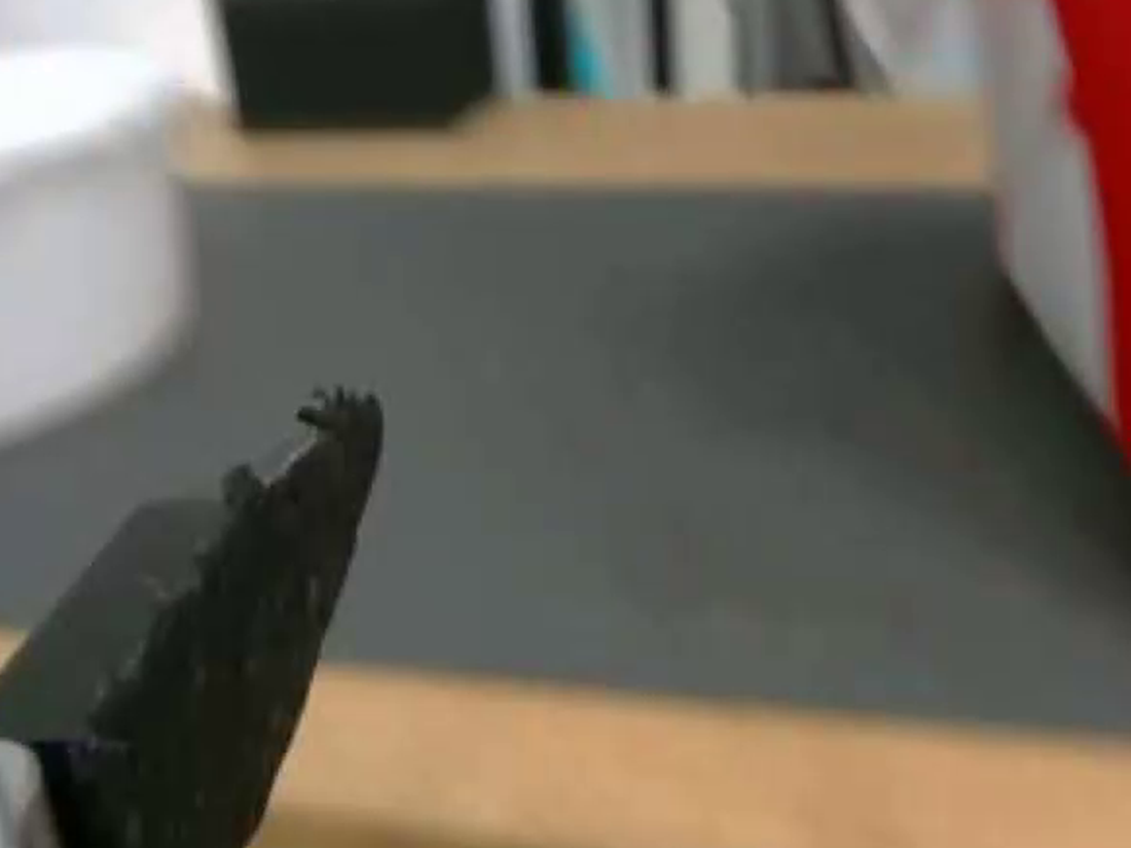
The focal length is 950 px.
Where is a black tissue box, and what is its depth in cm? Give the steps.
Pixel: (331, 49)
Opposite edges: (225, 52), (492, 39)
Span in pixels = √((492 − 225)² + (52 − 39)²) = 267 px
Real span ≈ 21.7 cm
Depth = focal length × real span ÷ span in pixels = 950 × 21.7 ÷ 267 = 77.2 cm
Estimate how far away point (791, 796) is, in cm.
25.6
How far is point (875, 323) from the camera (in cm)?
46.5
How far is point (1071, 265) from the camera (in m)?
0.313
